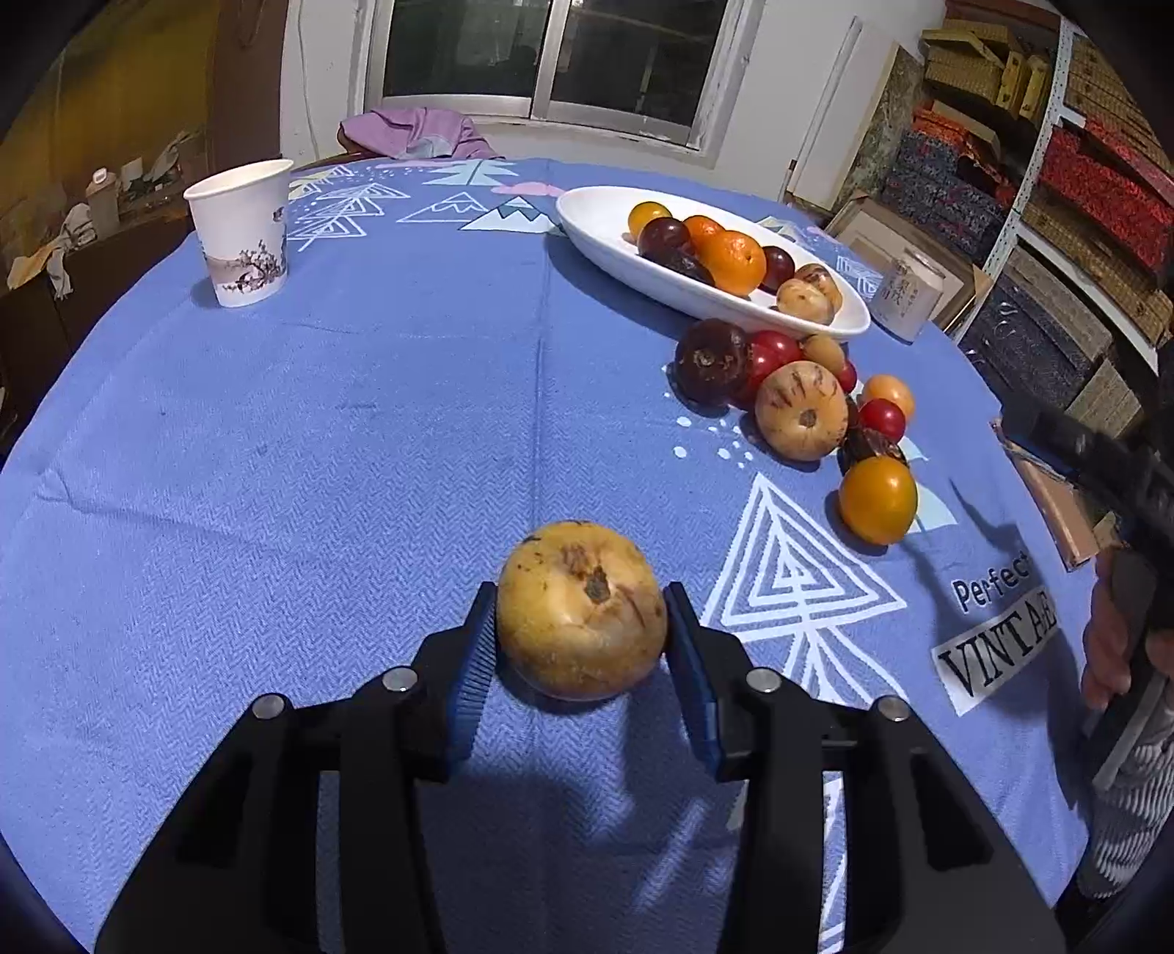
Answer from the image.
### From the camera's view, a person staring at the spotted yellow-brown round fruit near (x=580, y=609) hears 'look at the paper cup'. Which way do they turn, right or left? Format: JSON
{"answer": "left"}

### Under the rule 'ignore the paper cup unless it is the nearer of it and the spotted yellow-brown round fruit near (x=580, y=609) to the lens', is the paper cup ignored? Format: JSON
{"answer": "yes"}

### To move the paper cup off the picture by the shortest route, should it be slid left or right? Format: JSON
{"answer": "left"}

